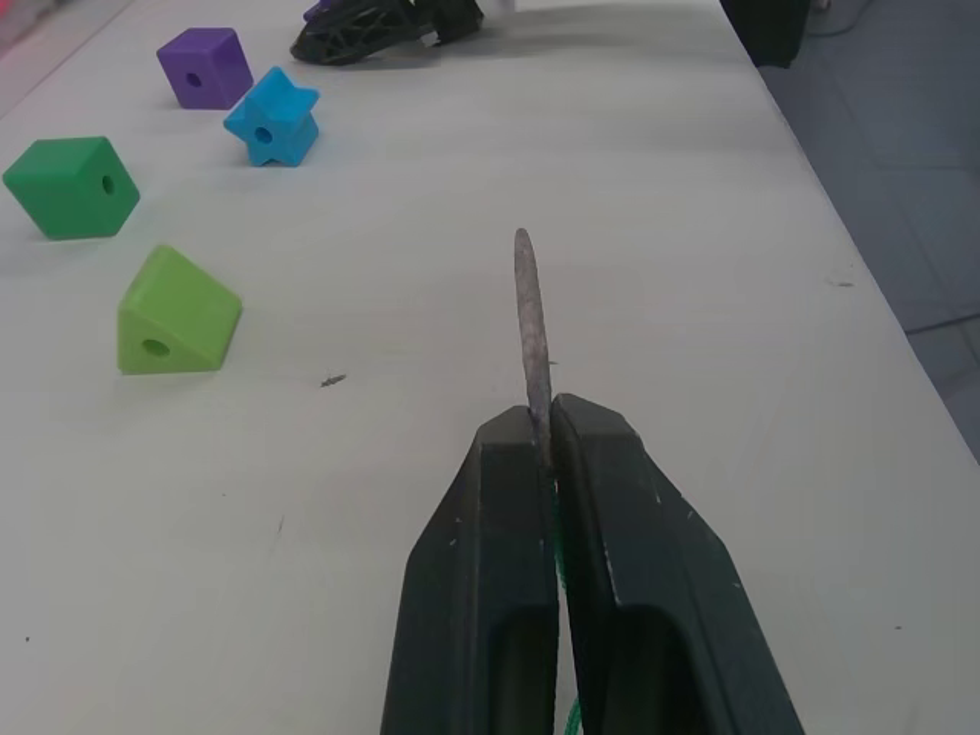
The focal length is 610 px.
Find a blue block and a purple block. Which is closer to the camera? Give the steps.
Blue block: pixel (273, 121), depth ≈ 24.7 cm
Purple block: pixel (205, 68), depth ≈ 28.5 cm
Comparison: 24.7 < 28.5
Closer to the camera: blue block
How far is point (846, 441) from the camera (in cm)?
15.1
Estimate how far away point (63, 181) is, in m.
0.220
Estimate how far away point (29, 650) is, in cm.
13.3
